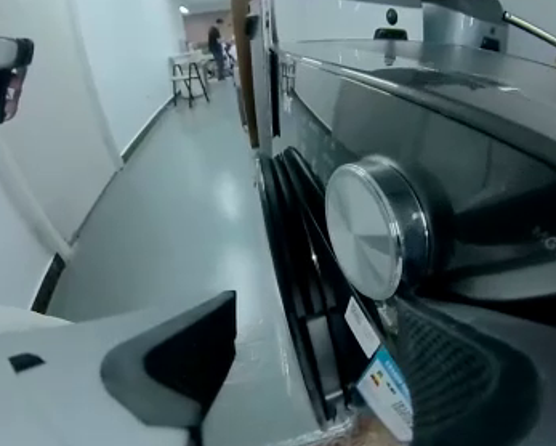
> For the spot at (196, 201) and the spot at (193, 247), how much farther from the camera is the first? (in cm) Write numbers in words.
Twenty-eight centimetres
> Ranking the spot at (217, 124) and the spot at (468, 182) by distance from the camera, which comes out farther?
The spot at (217, 124)
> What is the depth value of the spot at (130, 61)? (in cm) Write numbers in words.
Two hundred four centimetres
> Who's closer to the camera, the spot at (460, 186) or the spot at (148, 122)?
The spot at (460, 186)
